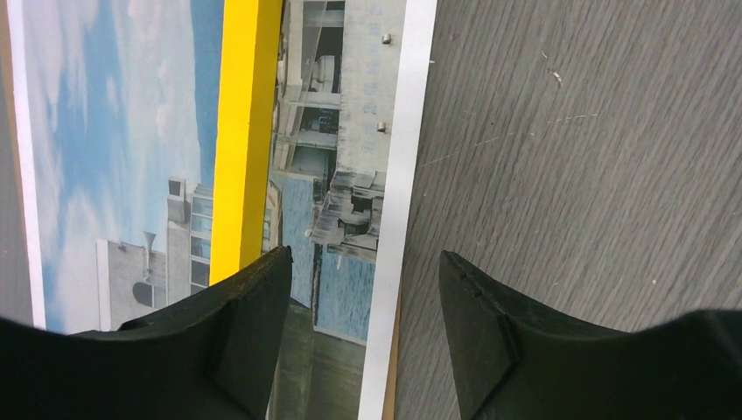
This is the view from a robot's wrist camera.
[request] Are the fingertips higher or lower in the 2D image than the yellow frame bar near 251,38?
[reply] lower
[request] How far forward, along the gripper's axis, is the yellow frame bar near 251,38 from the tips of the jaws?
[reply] 95 mm
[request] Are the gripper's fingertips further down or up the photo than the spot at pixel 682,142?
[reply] down
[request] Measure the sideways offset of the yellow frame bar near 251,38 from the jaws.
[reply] left by 54 mm
